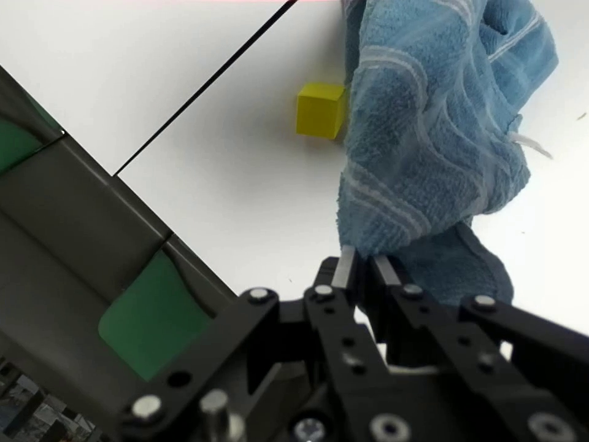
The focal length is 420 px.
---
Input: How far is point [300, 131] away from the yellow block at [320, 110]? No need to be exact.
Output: Somewhere around 4 cm.
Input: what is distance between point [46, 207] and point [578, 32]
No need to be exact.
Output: Best guess: 138 cm.
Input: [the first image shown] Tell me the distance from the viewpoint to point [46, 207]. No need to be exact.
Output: It's 130 cm away.
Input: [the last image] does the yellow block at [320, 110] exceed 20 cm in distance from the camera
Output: yes
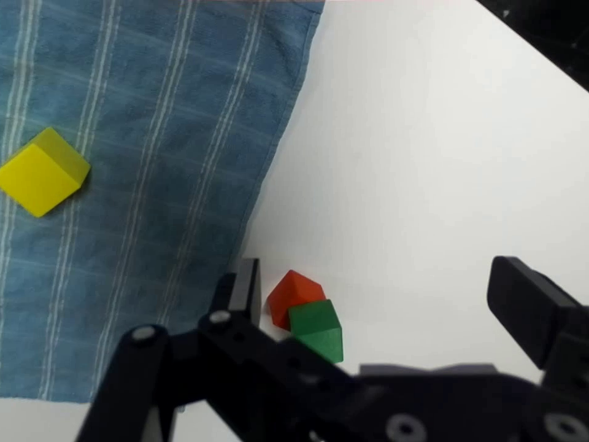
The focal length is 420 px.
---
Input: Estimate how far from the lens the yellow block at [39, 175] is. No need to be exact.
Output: The yellow block at [39, 175] sits about 35 cm away.
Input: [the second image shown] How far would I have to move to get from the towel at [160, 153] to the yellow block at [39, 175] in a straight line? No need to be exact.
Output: Around 10 cm.
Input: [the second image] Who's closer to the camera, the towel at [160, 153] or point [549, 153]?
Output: The towel at [160, 153], by the look of it.
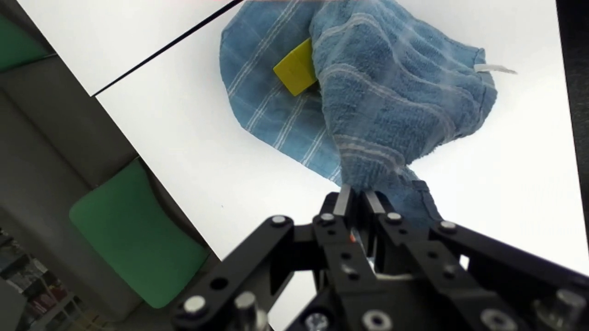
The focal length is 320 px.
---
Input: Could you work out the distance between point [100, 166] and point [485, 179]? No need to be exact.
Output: Roughly 139 cm in a straight line.
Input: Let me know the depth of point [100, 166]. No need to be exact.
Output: 133 cm.
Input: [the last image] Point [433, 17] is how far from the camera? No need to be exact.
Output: Roughly 39 cm from the viewpoint.
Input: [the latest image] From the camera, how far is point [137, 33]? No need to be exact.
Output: Depth: 54 cm.
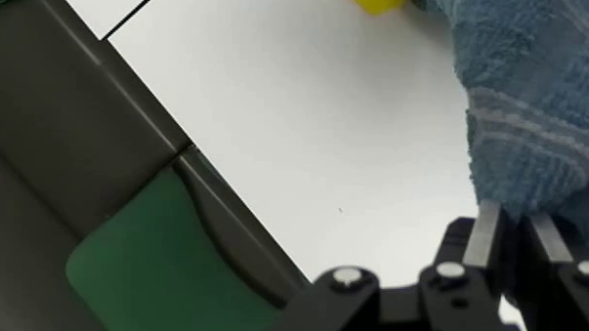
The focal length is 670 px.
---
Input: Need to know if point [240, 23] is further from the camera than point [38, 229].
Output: no
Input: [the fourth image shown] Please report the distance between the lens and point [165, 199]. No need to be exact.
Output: I'd estimate 127 cm.
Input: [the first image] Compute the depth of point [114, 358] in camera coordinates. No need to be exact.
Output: Its depth is about 154 cm.
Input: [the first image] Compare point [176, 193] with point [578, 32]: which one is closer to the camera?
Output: The closer one is point [578, 32].
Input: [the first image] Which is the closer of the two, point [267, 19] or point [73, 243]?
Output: Point [267, 19], by the look of it.
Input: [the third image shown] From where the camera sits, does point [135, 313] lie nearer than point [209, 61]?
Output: no
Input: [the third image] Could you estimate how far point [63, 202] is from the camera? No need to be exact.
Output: Roughly 143 cm.
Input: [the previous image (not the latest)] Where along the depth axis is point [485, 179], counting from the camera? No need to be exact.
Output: The camera is 48 cm from point [485, 179].
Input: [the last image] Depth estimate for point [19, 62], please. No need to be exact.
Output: About 142 cm.
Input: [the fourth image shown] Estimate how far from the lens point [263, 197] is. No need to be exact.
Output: Somewhere near 87 cm.
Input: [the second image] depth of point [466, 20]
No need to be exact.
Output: Point [466, 20] sits about 40 cm away.
